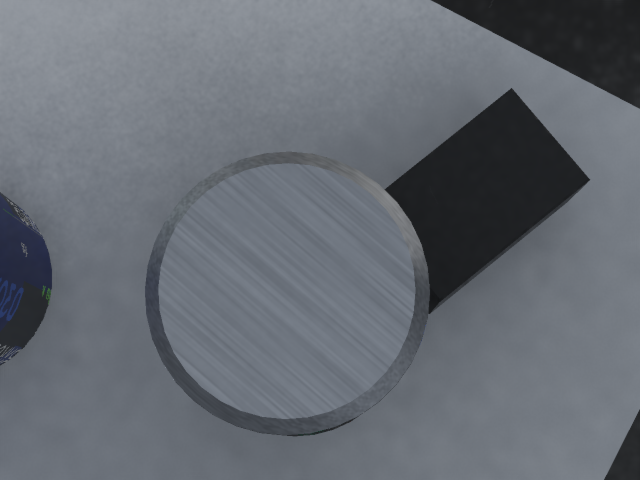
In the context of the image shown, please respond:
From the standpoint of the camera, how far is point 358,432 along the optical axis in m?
0.436

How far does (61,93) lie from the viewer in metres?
0.454

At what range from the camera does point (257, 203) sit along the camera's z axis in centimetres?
33.6

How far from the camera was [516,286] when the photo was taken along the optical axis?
44.3 cm

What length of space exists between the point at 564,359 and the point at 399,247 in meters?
0.128

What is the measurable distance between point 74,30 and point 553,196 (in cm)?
17.8

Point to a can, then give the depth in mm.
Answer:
(287, 293), 333 mm

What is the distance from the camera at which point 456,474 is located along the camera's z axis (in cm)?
43.4

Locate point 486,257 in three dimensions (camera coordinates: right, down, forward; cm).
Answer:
(5.2, 0.5, 40.5)

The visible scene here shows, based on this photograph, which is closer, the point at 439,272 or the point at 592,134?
the point at 439,272

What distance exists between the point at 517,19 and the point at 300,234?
1.071ft

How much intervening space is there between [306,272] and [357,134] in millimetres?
128

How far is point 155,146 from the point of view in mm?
451

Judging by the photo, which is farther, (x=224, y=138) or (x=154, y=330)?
(x=224, y=138)

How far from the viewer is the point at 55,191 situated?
44.9cm

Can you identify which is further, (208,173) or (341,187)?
(208,173)

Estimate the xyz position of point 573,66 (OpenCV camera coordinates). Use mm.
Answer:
(122, -83, 624)

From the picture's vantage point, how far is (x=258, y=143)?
17.77 inches
